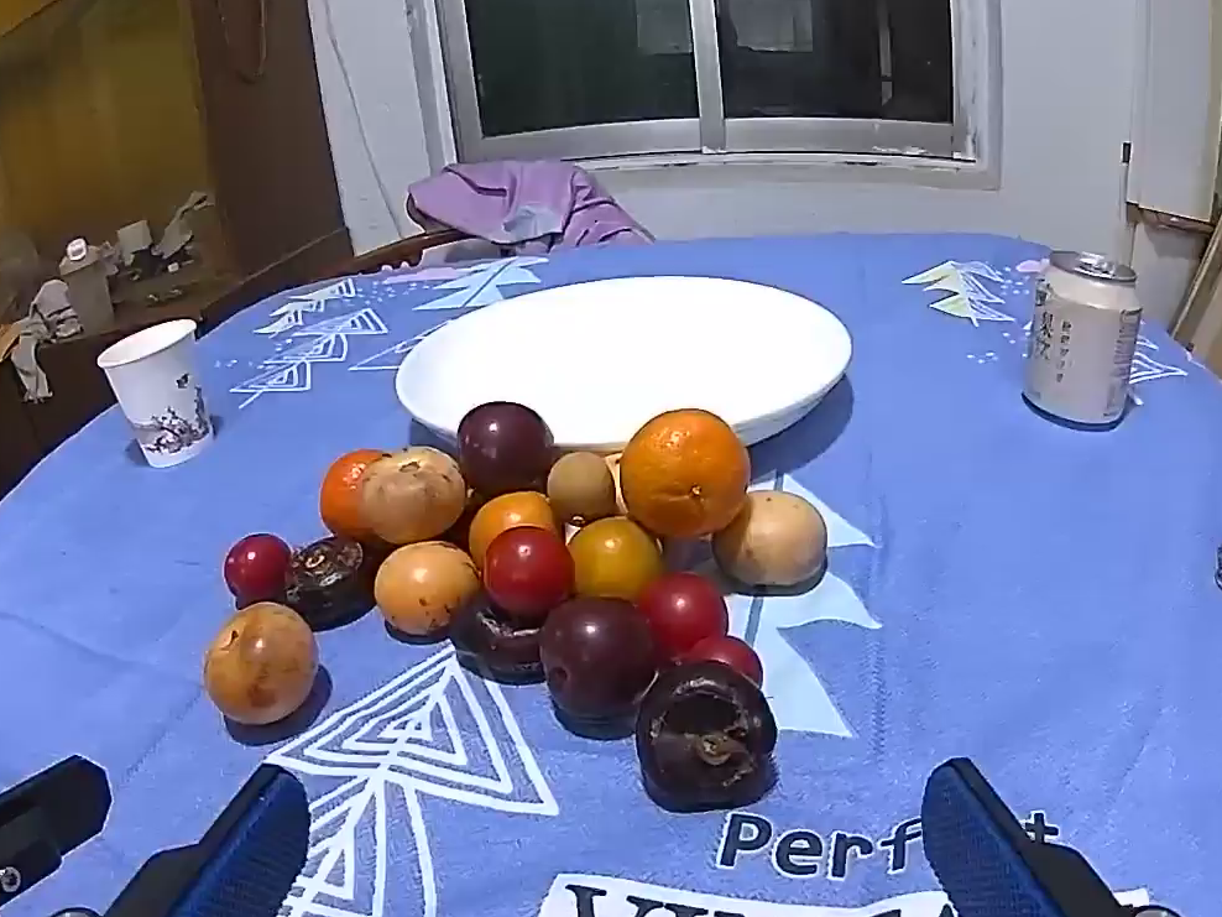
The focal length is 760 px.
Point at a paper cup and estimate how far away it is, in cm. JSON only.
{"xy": [151, 366], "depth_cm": 40.8}
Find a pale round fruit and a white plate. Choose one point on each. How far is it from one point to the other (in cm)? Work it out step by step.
Pale round fruit: at (776, 545), depth ≈ 27.9 cm
White plate: at (604, 355), depth ≈ 47.9 cm
Offset in the image plane ≈ 14.2 cm
Depth offset = 47.9 - 27.9 = 20.0 cm
Total distance = √(offset in the image plane² + depth offset²) = √(14.2² + 20.0²) = 24.5 cm
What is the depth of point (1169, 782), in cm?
18.8
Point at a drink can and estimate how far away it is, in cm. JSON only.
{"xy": [1085, 300], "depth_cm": 33.6}
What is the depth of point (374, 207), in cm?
150.4
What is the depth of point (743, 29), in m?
1.283
